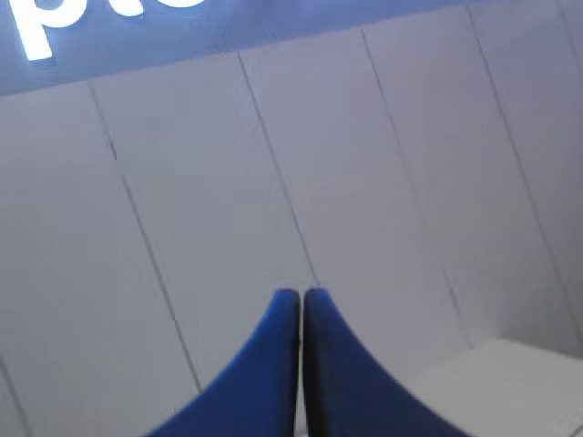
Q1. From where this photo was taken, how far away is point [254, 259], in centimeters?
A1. about 67.1 cm

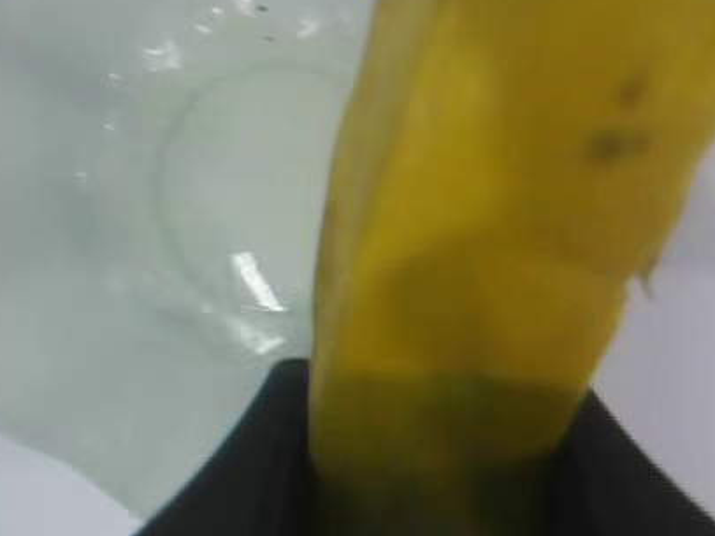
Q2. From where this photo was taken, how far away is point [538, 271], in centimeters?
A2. about 7.6 cm

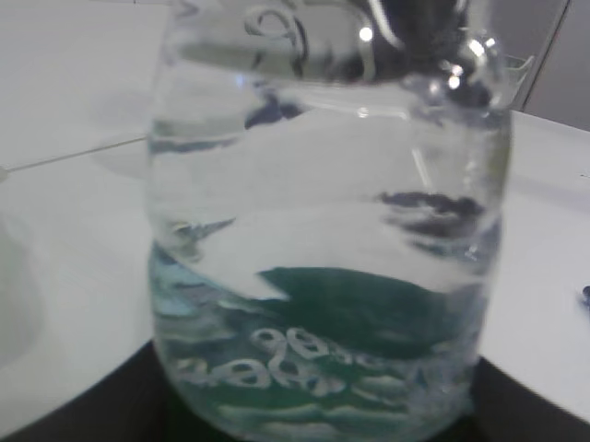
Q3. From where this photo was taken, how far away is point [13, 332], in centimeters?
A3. about 14.9 cm

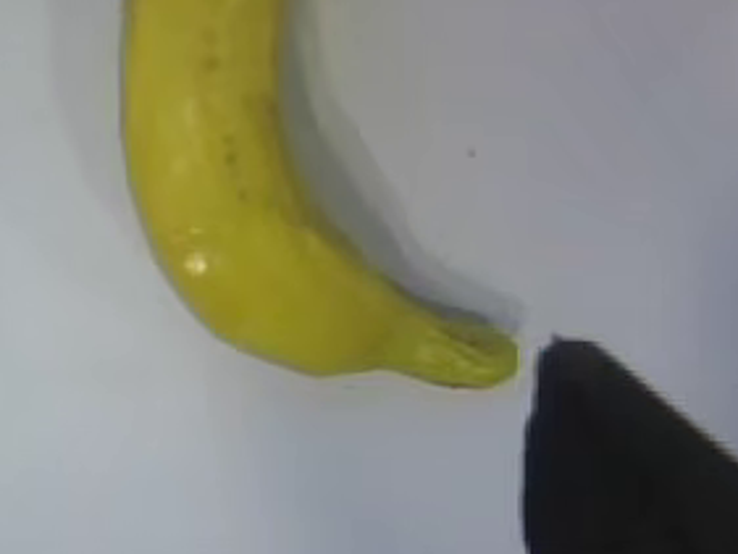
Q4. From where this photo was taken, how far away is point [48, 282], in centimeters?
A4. about 28.9 cm

